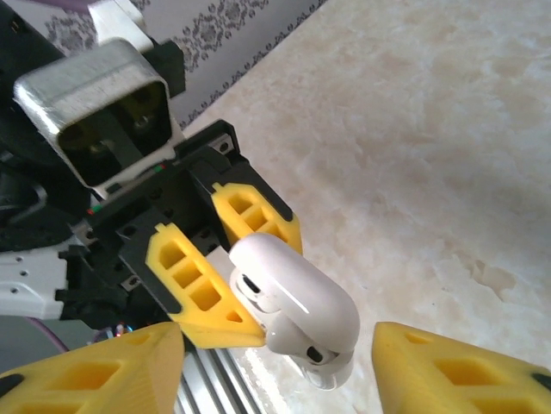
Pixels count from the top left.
### How far is the spot at 400,128 from me, looking through this camera? Reply in plain English.
Roughly 455mm.

### closer one? the spot at 219,306 / the spot at 513,171
Reply in plain English.
The spot at 219,306, it seems.

### Can you tell how far the spot at 379,194 is from the camera? Reply in plain English.
The depth is 428mm.

### Can you tell me whether the spot at 400,234 or the spot at 436,52 is closer to the camera? Reply in plain English.
The spot at 400,234 is nearer.

